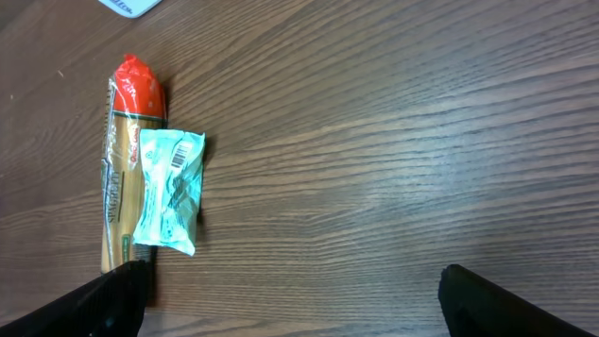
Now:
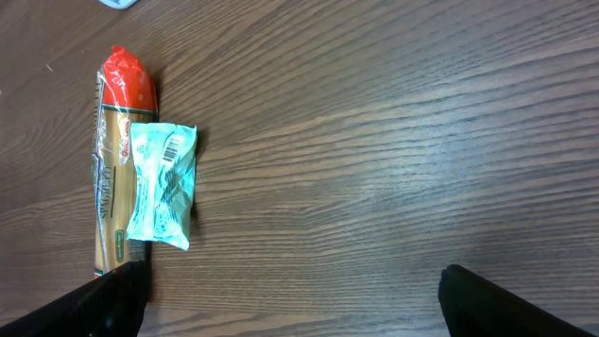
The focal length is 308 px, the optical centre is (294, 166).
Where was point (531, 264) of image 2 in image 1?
[535, 276]
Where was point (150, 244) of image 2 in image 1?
[156, 248]
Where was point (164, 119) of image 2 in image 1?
[173, 126]
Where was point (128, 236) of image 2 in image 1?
[134, 240]
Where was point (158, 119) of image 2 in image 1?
[166, 125]
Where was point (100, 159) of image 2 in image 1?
[109, 164]
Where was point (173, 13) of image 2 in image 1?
[183, 23]
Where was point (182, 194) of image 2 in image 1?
[189, 200]
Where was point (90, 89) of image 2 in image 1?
[100, 95]
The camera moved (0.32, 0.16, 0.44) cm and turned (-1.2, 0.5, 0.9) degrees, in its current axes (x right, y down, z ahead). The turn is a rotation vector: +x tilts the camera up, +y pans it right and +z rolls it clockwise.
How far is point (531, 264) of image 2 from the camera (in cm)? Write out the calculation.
Match in image 1: (535, 276)
Lens distortion: small
Without the rotation = (535, 276) rotated by (1.2, -0.5, -0.9) degrees = (531, 264)
Disparity in x = 531 - 531 = 0 px, too small to triangulate
Estimated depth ≈ 19.1 cm
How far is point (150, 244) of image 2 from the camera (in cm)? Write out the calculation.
Match in image 1: (156, 248)
Lens distortion: small
Without the rotation = (156, 248) rotated by (1.2, -0.5, -0.9) degrees = (155, 244)
Disparity in x = 155 - 150 = 5 px, too small to triangulate
Estimated depth ≈ 35.4 cm
